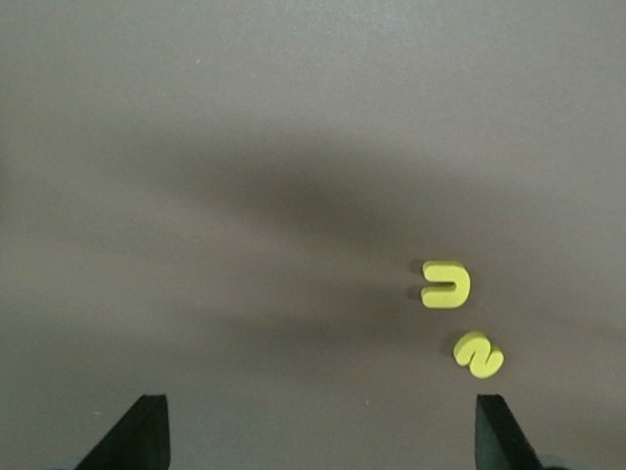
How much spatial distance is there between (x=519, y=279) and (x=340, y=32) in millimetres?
156

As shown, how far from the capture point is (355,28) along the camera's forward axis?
23.7 cm

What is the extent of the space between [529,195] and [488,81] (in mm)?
62

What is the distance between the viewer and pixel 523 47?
0.234 m

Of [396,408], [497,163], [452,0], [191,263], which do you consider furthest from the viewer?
[396,408]

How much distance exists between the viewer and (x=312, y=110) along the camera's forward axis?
0.817 feet

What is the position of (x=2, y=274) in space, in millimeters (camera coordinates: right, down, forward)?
(-160, 20, 283)

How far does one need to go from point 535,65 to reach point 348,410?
20.8 centimetres

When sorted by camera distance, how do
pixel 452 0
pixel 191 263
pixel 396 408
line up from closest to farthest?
pixel 452 0
pixel 191 263
pixel 396 408

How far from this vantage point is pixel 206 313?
0.284 meters

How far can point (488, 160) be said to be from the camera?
0.825 ft

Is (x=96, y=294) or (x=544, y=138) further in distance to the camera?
(x=96, y=294)

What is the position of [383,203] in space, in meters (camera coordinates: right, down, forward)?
(0.036, -0.016, 0.261)

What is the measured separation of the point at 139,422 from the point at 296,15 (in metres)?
0.182

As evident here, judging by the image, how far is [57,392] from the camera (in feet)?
0.991

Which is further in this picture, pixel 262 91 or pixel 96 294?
pixel 96 294

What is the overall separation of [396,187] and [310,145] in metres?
0.047

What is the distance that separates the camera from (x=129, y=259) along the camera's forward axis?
277 millimetres

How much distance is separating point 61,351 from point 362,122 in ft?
0.664

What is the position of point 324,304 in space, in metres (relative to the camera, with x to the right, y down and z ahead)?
(0.007, 0.036, 0.279)

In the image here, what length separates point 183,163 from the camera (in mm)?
260

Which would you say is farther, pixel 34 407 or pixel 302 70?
pixel 34 407

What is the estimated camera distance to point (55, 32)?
0.245m
